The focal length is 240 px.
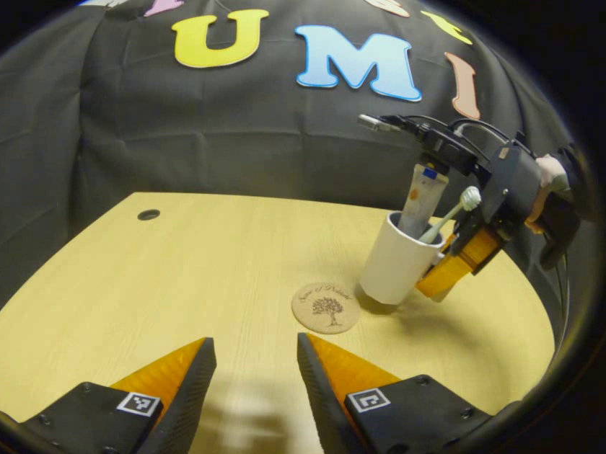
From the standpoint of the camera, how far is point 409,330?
0.283 meters

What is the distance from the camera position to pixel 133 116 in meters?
0.532

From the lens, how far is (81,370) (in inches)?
4.54

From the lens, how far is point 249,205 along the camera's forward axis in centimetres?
56.7

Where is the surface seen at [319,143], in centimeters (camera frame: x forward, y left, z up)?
(64.9, -6.0, 28.2)

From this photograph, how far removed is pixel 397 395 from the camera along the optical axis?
2.47 inches

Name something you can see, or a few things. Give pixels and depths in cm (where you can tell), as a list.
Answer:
- toothpaste (422, 200): 25.3 cm
- coaster (325, 307): 30.4 cm
- cup (395, 261): 26.1 cm
- worktop (194, 279): 30.7 cm
- toothbrush (448, 212)

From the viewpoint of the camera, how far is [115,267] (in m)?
0.285

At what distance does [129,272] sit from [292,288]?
265mm

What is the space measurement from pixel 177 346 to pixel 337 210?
20.33 inches

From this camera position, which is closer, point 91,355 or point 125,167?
point 91,355

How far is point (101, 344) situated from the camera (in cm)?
16.1

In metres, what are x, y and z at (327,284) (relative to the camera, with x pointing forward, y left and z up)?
(0.349, -0.041, -0.100)

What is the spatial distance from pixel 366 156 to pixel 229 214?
44.8cm

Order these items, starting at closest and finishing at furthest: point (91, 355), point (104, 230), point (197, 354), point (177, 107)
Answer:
point (197, 354) → point (91, 355) → point (104, 230) → point (177, 107)

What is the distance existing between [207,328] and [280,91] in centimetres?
68.6

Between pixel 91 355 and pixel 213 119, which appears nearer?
pixel 91 355

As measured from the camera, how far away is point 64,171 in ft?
1.617
